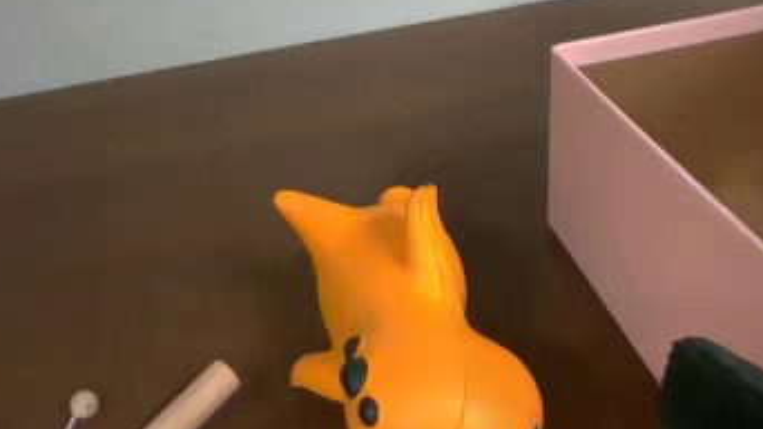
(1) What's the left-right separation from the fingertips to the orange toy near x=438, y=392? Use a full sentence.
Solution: The left-right offset of the orange toy near x=438, y=392 with respect to the end effector is 1.4 inches right.
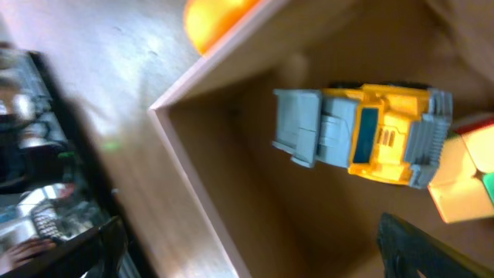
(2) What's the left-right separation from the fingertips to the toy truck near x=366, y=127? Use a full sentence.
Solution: The left-right offset of the toy truck near x=366, y=127 with respect to the end effector is 2.7 inches right.
